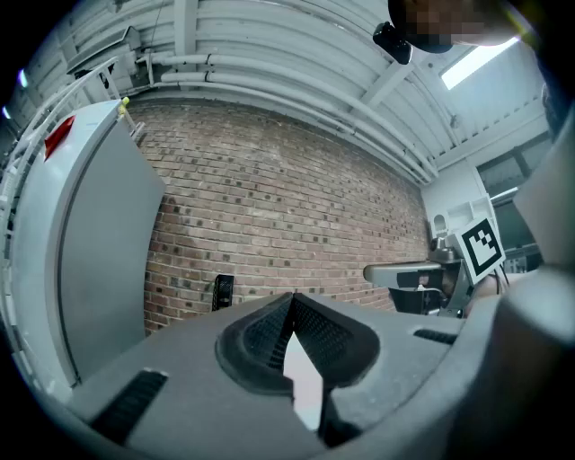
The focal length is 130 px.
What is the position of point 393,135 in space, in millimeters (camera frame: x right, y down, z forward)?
(1195, -1073, 1153)

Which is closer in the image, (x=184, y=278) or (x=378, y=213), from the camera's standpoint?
(x=184, y=278)

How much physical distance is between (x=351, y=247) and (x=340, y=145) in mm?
1090

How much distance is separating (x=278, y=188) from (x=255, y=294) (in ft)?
2.28

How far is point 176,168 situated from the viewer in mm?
698

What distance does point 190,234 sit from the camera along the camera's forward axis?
2.193 ft

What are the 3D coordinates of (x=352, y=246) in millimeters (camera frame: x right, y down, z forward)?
(508, 150, 1028)

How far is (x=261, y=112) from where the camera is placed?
1.03 metres

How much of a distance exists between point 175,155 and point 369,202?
168.5 centimetres

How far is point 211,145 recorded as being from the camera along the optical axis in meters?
0.81

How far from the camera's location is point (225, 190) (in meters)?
0.79

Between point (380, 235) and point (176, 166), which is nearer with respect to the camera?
point (176, 166)

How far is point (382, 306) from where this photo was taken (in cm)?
102.7

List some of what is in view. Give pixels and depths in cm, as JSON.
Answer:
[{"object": "file holder", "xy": [224, 290], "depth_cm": 66.2}]

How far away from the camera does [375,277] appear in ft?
0.45

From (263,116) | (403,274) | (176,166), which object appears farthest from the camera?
(263,116)

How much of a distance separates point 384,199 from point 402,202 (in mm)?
511

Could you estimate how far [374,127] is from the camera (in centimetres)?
115.0
